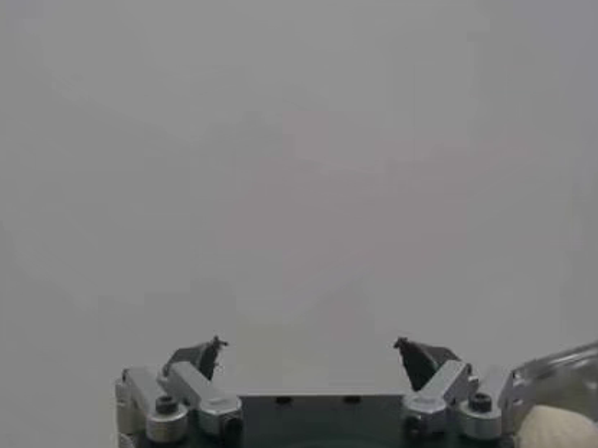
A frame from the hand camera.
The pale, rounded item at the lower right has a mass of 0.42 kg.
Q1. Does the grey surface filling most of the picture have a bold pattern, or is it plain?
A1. It is plain, with no bold pattern.

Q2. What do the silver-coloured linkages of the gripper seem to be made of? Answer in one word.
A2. Metal

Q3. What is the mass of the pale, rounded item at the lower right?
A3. Its mass is 0.42 kg.

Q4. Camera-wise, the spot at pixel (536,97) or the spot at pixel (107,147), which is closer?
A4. spot at pixel (107,147)

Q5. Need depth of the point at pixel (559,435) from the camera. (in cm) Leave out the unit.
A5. 39.4

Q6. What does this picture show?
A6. An open robotic gripper is seen over a plain grey surface, with a clear object and something pale and rounded at the lower right.

